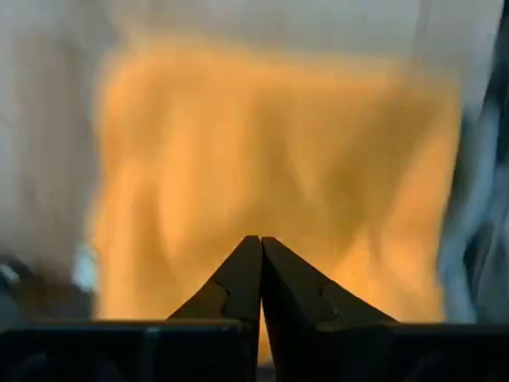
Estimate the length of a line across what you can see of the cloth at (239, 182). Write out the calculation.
Actual size ≈ 23.3 cm
Edge pixels: (102, 178), (448, 190)
Size in the image = sqrt((448 - 102)^2 + (190 - 178)^2) = 346 px
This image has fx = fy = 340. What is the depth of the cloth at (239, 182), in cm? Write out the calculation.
Depth = focal length * actual size / size in the image = 340 * 23.3 / 346 = 22.9 cm
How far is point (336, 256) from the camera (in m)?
0.24
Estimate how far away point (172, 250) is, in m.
0.24
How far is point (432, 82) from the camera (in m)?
0.22
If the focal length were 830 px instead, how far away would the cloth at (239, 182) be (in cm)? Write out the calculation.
Depth = focal length * actual size / size in the image = 830 * 23.3 / 346 = 55.9 cm
